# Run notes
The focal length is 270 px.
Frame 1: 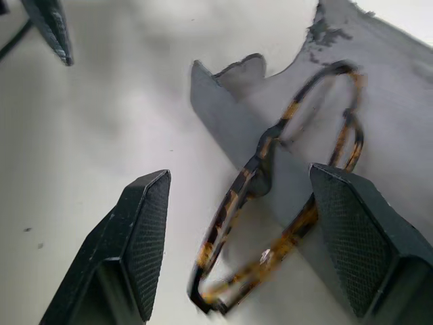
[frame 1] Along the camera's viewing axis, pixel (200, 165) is 0.155 meters out.
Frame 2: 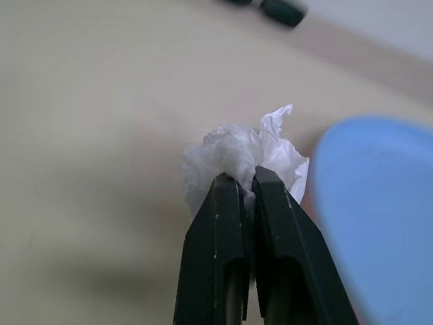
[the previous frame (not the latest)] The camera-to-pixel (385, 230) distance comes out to 0.061 meters.
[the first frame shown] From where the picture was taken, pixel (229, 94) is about 0.141 meters away.
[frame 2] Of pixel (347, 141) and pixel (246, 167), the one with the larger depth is pixel (347, 141).
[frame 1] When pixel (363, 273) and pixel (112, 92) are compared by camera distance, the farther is pixel (112, 92).
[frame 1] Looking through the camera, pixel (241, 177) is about 0.114 meters away.
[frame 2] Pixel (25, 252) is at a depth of 0.108 meters.
